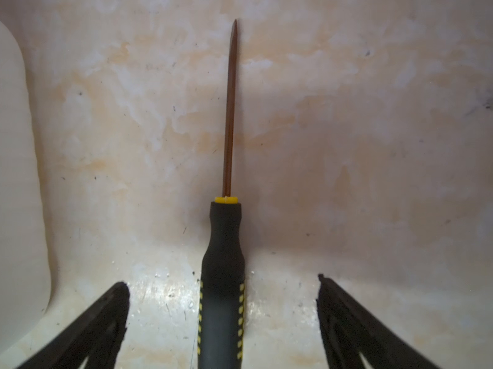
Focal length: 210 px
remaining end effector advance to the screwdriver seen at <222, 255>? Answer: Approximately 0.017 m.
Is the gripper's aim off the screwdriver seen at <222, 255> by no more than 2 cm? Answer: yes
